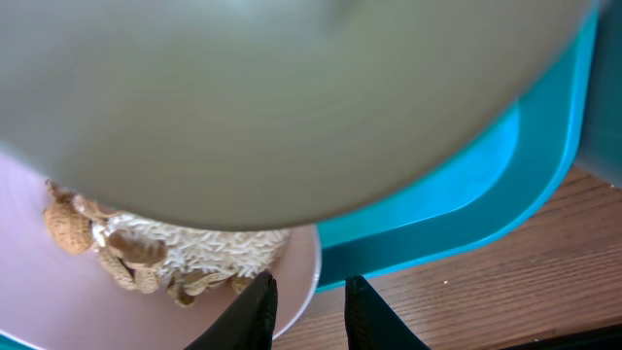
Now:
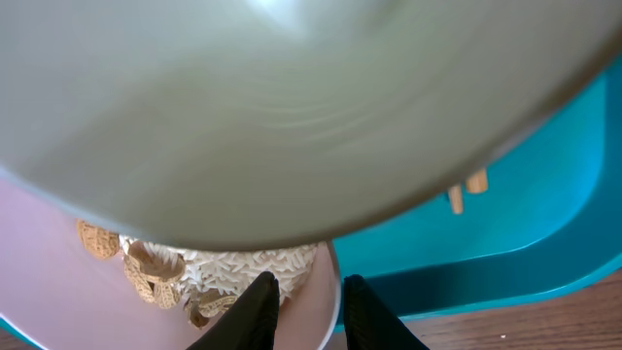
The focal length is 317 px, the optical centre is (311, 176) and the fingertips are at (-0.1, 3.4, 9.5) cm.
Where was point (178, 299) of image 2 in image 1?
[160, 283]
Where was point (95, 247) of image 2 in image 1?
[69, 242]
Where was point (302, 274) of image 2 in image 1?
[279, 247]
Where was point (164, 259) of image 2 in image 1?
[145, 246]
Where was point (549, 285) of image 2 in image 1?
[477, 237]
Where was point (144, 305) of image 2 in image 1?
[124, 294]
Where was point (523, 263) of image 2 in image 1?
[458, 221]
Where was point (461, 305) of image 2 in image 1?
[409, 261]
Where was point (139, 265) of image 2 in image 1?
[121, 254]
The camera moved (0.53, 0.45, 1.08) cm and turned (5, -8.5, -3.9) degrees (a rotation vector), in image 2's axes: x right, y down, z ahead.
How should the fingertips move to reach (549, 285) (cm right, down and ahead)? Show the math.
In image 1: (477, 237)
Lens distortion: small
Corrected for the turn = (477, 237) rotated by (-5, 8.5, 3.9) degrees = (541, 288)
Shift in x = 541 - 549 = -8 px, too small to triangulate
Depth ≈ 11.9 cm
Right of the camera ≈ 9.1 cm
Down from the camera ≈ 4.2 cm
From the fingertips = (right, down, depth) - fingertips = (9.1, 4.2, 11.9) - (-0.1, 3.4, 9.5) = (9.2, 0.8, 2.4) cm
Between the fingers? no
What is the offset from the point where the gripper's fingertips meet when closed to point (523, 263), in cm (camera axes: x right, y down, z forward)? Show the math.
In image 1: (458, 221)
Lens distortion: small
Corrected for the turn = (458, 221) rotated by (-5, 8.5, 3.9) degrees = (518, 268)
Shift in x = 518 - 523 = -5 px, too small to triangulate
Depth ≈ 12.7 cm
Right of the camera ≈ 8.6 cm
Down from the camera ≈ 3.6 cm
From the fingertips = (right, down, depth) - fingertips = (8.6, 3.6, 12.7) - (-0.1, 3.4, 9.5) = (8.7, 0.2, 3.2) cm
Between the fingers? no
